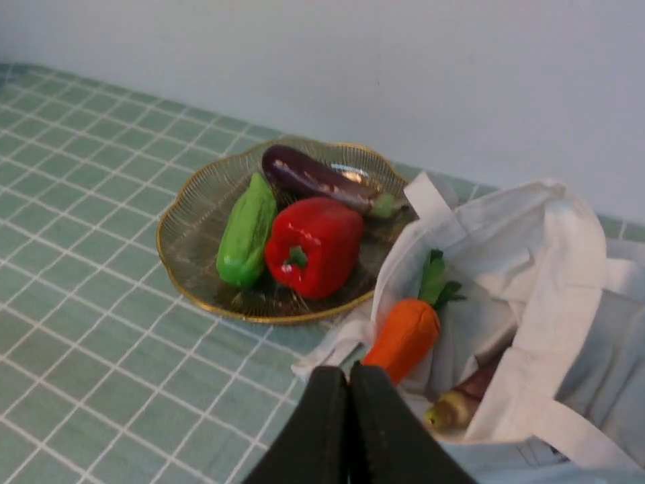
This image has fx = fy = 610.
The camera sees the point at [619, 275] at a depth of 43.6 centimeters.
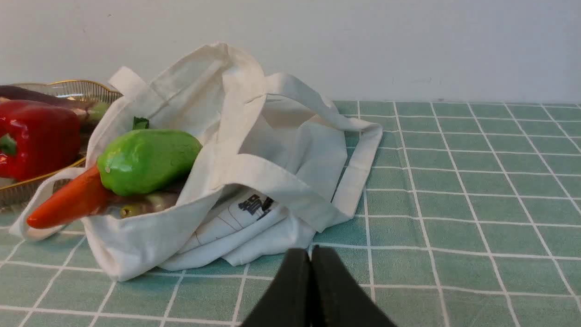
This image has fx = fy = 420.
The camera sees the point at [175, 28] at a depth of 54.7 centimeters.
